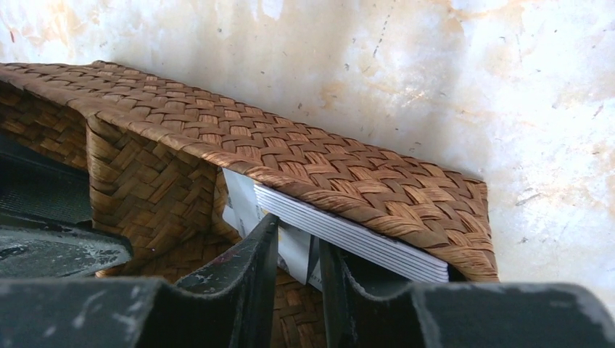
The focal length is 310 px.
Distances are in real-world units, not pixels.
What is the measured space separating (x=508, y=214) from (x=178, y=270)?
0.172 m

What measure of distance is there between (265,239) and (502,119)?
10.6 cm

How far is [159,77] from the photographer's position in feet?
0.622

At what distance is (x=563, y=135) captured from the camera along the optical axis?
0.392 ft

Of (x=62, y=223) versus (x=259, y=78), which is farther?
(x=259, y=78)

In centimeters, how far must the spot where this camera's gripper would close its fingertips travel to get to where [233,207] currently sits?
6.6

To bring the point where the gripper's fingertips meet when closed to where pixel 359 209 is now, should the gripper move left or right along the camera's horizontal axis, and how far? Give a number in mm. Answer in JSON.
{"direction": "right", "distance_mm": 18}

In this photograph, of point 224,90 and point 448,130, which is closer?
point 448,130

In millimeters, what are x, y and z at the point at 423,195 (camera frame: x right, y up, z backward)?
(39, -7, -107)

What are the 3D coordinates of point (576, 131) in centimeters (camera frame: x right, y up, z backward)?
(10.2, 1.7, -11.8)

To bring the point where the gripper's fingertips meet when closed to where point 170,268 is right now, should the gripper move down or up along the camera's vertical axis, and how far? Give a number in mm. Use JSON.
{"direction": "down", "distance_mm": 33}

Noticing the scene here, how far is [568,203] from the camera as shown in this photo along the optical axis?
0.408 feet

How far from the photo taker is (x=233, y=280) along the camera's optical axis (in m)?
0.074

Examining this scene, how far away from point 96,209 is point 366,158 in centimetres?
11.8

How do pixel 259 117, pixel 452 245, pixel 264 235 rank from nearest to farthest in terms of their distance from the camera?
pixel 452 245 → pixel 264 235 → pixel 259 117

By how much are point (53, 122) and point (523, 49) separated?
26.5 cm

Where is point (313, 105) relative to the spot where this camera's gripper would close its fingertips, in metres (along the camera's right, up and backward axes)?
(0.007, 0.057, -0.013)

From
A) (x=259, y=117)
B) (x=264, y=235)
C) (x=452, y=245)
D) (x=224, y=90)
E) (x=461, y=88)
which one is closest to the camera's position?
(x=452, y=245)

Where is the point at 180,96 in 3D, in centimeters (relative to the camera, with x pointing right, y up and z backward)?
(-6.6, 4.1, -16.1)

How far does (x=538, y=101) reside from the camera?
0.395ft

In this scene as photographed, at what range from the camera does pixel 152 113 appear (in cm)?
12.7

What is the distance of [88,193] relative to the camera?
0.146 m

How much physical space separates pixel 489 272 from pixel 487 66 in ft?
0.287

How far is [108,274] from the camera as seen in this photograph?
0.153 meters

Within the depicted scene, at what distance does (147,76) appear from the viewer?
18.9 centimetres

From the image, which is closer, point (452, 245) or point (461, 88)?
point (452, 245)

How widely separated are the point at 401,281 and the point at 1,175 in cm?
16.0
